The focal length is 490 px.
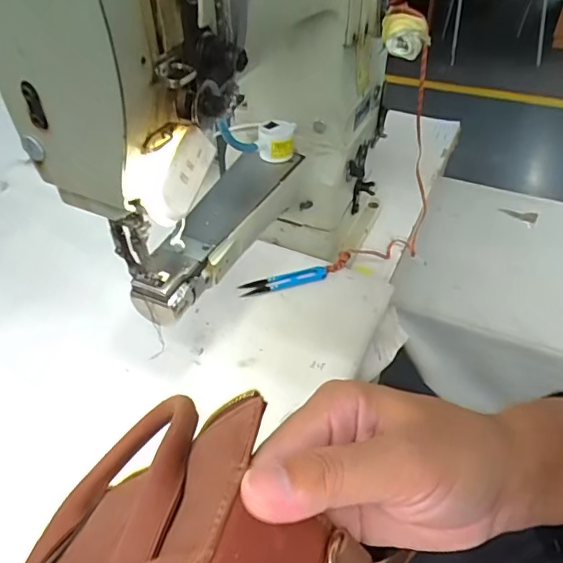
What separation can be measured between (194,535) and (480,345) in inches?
30.28

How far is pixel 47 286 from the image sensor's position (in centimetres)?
53.9

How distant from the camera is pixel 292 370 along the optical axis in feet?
1.63

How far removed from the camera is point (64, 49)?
0.24 meters

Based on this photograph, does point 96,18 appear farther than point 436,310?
No

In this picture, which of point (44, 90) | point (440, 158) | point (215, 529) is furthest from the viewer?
point (440, 158)

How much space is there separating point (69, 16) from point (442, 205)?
3.154 feet

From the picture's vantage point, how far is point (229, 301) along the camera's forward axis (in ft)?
1.85

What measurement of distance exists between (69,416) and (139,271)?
0.636 ft

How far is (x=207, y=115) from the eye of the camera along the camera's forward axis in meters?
0.30

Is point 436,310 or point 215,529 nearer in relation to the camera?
point 215,529

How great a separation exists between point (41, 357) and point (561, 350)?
74.7cm

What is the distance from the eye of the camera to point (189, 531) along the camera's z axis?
0.18 m

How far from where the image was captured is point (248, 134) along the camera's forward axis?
1.856ft

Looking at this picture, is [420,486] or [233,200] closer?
[420,486]

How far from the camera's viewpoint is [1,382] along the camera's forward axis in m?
0.49

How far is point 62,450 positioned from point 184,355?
0.14 m

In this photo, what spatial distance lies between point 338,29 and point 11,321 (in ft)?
1.45

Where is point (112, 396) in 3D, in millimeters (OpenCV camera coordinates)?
(-167, 114, 488)

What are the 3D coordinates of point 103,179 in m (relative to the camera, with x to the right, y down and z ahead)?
(-0.105, -0.060, 0.291)

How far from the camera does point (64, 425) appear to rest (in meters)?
0.47

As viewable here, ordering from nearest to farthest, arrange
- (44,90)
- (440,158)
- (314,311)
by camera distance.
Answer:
(44,90)
(314,311)
(440,158)

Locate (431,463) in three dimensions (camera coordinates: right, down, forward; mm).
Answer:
(56, 68, 185)
